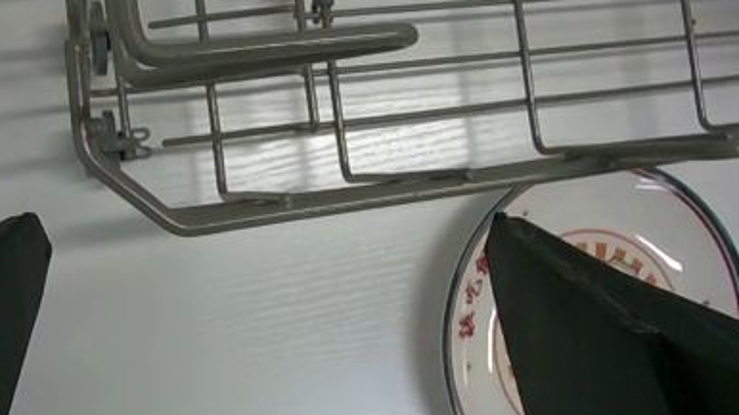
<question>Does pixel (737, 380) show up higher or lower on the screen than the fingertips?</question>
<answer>Pixel (737, 380) is lower in the photo.</answer>
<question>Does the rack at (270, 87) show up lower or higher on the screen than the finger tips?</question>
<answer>The rack at (270, 87) is higher in the image.</answer>
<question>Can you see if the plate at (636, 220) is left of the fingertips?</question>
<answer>No</answer>
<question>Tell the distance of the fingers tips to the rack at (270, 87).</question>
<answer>Close to 25.2 cm.</answer>
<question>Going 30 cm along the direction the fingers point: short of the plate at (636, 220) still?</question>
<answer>No</answer>
